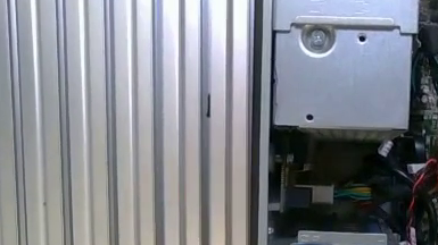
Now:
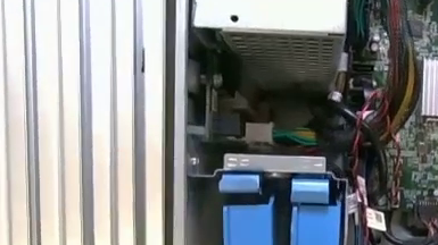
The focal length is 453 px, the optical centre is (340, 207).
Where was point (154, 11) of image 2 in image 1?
[218, 62]
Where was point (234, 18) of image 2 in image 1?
[310, 117]
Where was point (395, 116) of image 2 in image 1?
out of view
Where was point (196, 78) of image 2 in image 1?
[272, 158]
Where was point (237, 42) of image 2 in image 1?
[309, 130]
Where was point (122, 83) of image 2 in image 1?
[189, 129]
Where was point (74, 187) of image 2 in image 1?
[147, 223]
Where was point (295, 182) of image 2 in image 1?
out of view
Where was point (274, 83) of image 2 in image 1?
[332, 139]
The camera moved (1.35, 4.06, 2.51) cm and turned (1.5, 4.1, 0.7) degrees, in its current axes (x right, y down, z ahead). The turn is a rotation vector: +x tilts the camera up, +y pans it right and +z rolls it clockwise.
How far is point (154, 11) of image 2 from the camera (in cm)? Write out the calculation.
Match in image 1: (218, 62)
Lens distortion: small
Without the rotation = (218, 62) rotated by (-1.5, -4.1, -0.7) degrees = (182, 74)
Parallax in y = 74 - 11 = 63 px
Pixels from centre = 74 - 207 = -133 px
Depth = (focal length × move down - pixels from centre × move ahead) / parallax = (453 × 4.06 - (-133) × 2.51) / 63 = (1839.18 - (-333.83)) / 63 = 2173.01 / 63 = 34.5 cm
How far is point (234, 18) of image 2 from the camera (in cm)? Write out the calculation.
Match in image 1: (310, 117)
Lens distortion: small
Without the rotation = (310, 117) rotated by (-1.5, -4.1, -0.7) degrees = (276, 129)
Parallax in y = 129 - 18 = 111 px
Pixels from centre = 129 - 207 = -78 px
Depth = (focal length × move down - pixels from centre × move ahead) / parallax = (453 × 4.06 - (-78) × 2.51) / 111 = (1839.18 - (-195.78)) / 111 = 2034.96 / 111 = 18.3 cm
